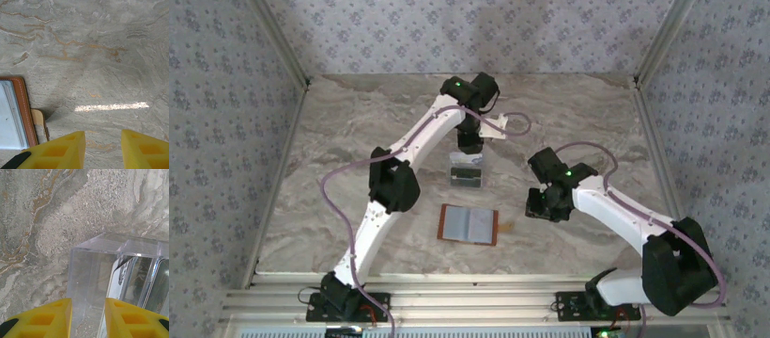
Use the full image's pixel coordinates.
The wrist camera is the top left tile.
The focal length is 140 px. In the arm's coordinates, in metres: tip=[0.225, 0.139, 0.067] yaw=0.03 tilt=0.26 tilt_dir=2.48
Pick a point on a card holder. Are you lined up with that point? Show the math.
Card holder: at (10, 116)
Spot straight below the gripper: (113, 103)
Offset right in the picture ≈ -0.124 m
Offset up in the picture ≈ -0.019 m
Picture right, in the arm's axes = (cos(yaw), sin(yaw)) = (cos(0.03), sin(0.03)) = (1.000, 0.030)
Picture up, in the arm's axes = (-sin(yaw), cos(yaw)) = (-0.030, 1.000)
Move = offset right × picture right + offset up × picture up = -0.124 × (1.000, 0.030) + (-0.019) × (-0.030, 1.000) = (-0.123, -0.023) m
New position = tip + move = (0.225, 0.139) + (-0.123, -0.023) = (0.102, 0.116) m
Length of the move = √((-0.123)² + (-0.023)²) = 0.125 m
Lined up (within 0.02 m)? 0.125 ≥ 0.02, so no
